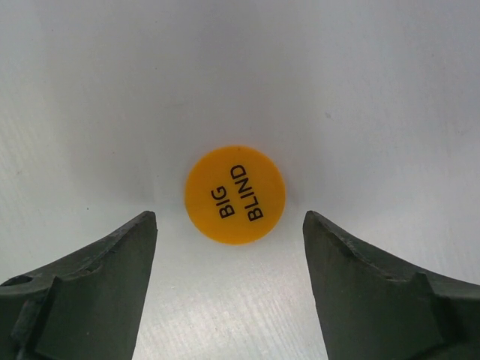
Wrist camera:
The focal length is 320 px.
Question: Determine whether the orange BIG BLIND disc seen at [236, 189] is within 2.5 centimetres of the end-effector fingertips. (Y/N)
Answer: Y

